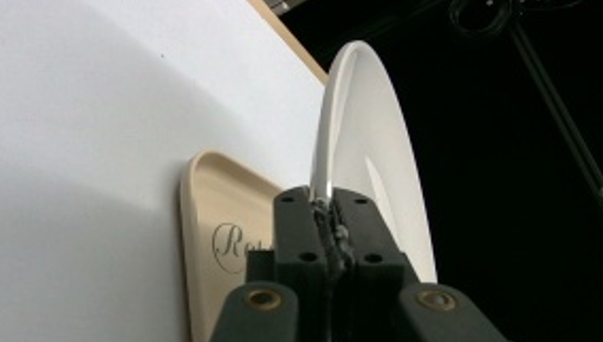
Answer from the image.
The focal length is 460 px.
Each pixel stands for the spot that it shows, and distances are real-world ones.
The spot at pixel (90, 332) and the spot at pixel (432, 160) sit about 4.6 feet from each other.
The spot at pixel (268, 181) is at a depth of 1.0 feet.
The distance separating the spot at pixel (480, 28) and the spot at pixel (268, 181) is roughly 4.3 feet.
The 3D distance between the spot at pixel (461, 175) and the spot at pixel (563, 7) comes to 1.8 feet.
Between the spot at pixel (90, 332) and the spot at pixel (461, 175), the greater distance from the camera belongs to the spot at pixel (461, 175).
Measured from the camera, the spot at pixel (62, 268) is 0.5 feet away.
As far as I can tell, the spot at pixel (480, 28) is 4.7 feet from the camera.
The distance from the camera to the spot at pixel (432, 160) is 4.9 feet.
